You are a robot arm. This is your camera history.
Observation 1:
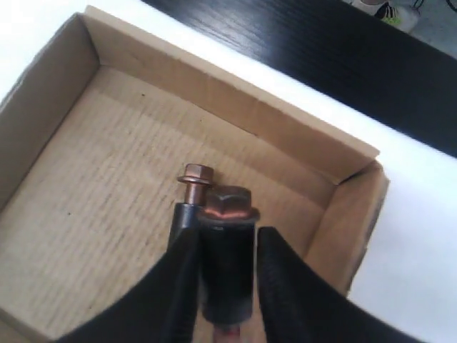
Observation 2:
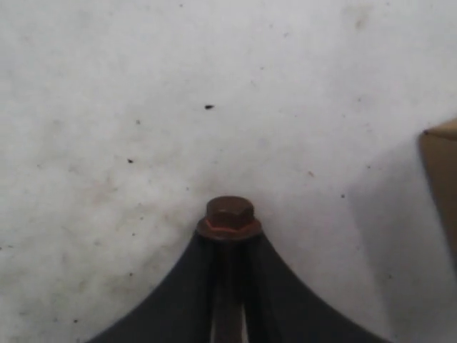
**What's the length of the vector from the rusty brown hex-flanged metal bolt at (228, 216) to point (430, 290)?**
Approximately 83 mm.

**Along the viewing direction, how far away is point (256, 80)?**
Its depth is about 110 mm.

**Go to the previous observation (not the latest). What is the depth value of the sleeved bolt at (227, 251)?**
Approximately 105 mm.

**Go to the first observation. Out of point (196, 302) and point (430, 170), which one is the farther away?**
That's point (430, 170).

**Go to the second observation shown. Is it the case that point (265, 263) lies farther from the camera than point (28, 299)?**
no

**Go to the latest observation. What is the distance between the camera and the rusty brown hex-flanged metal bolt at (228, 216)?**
It's about 105 mm away.

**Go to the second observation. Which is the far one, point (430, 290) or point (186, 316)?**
I think point (430, 290).

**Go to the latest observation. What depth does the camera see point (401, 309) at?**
Approximately 129 mm.

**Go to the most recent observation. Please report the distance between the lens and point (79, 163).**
Somewhere near 109 mm.

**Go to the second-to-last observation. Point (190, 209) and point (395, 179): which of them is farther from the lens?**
Point (395, 179), by depth.

